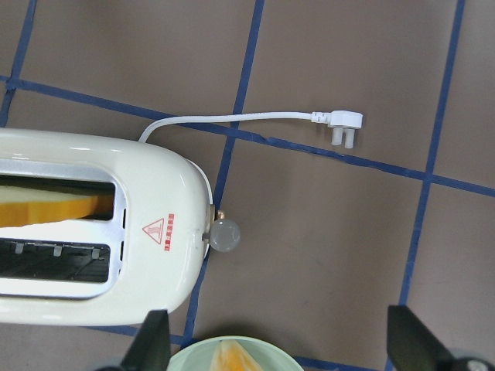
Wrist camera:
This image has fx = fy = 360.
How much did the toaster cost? Can't tell from the photo.
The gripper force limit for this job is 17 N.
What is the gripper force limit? 17 N.
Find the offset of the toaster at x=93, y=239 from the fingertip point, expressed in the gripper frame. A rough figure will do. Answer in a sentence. Move 12 cm left, 2 cm up and 8 cm forward.
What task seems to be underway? The gripper seems to be moving bread between the toaster and a plate.
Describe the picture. A white toaster with a bread slice in one slot sits on a brown surface with blue grid lines, near its power plug and a pale dish holding a yellow-orange item, with dark gripper fingers at the bottom edge.
